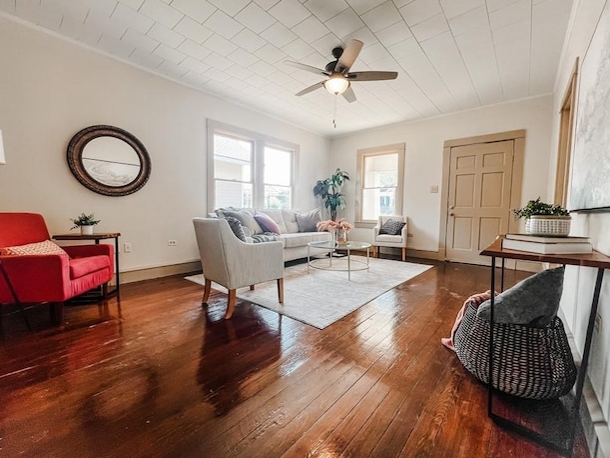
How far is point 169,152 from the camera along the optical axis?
11.5 ft

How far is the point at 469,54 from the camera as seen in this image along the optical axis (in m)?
2.82

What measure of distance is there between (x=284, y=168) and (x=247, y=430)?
4.65m

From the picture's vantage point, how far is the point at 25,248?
2.06 m

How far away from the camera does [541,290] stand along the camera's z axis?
1.16 metres

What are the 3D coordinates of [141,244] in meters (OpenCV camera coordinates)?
(-2.07, 0.19, 3.29)

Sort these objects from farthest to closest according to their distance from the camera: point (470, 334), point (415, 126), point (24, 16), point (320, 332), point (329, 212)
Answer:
1. point (329, 212)
2. point (415, 126)
3. point (24, 16)
4. point (320, 332)
5. point (470, 334)

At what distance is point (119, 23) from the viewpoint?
7.90 ft

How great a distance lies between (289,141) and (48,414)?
4.83 meters

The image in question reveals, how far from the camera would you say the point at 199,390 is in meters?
1.32

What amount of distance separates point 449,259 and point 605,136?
3.89 meters

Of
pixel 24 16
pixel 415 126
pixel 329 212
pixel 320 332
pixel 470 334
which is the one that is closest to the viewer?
pixel 470 334

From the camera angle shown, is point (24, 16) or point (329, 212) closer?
point (24, 16)

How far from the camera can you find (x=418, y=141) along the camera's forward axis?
4.96 m

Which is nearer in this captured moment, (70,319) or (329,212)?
(70,319)

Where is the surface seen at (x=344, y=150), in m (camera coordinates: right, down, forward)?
(0.91, -1.79, 5.97)

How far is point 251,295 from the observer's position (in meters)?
2.74

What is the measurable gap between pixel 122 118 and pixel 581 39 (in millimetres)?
4346

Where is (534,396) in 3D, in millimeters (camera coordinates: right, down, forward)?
(1058, 770, 1223)

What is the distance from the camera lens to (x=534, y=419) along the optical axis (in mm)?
1152

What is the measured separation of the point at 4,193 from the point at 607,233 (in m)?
4.26

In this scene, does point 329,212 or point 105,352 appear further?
point 329,212

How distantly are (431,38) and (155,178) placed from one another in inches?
138
